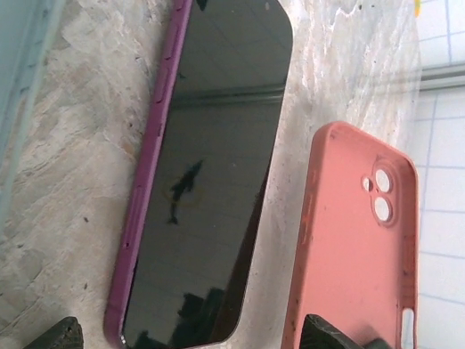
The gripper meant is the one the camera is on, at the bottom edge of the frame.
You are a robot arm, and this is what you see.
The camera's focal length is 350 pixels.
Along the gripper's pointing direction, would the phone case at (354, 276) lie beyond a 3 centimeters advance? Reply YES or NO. YES
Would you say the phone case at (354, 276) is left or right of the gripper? right
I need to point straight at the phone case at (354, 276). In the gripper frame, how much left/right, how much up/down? right 8.4 centimeters / down 3.6 centimeters
